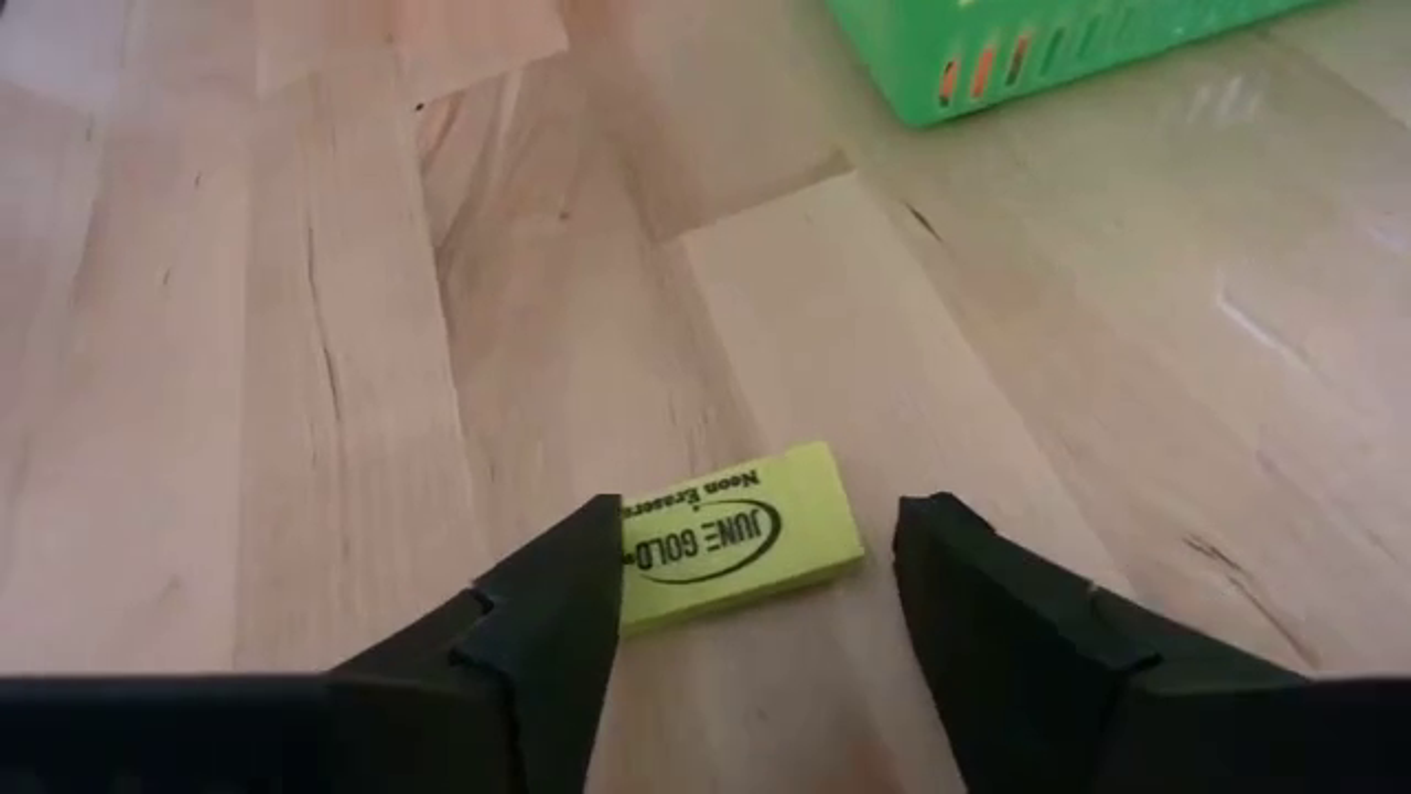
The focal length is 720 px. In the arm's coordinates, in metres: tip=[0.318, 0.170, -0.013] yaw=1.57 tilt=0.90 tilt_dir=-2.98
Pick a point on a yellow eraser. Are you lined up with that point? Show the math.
Yellow eraser: at (739, 541)
Where the gripper would land if lowered vertically: (776, 528)
Error right in the image ~ -0.006 m
Error up in the image ~ -0.001 m
Image right, in the arm's axes = (cos(yaw), sin(yaw)) = (cos(1.57), sin(1.57)) = (0.001, 1.000)
Image up, in the arm's axes = (-sin(yaw), cos(yaw)) = (-1.000, 0.001)
Move = error right * image right + error up * image up = -0.006 * (0.001, 1.000) + (-0.001) * (-1.000, 0.001) = (0.001, -0.006) m
New position = tip + move = (0.318, 0.170) + (0.001, -0.006) = (0.319, 0.164) m
Length of the move = sqrt(0.001**2 + (-0.006)**2) = 0.006 m
Lined up (within 0.02 m)? 0.006 < 0.02, so yes
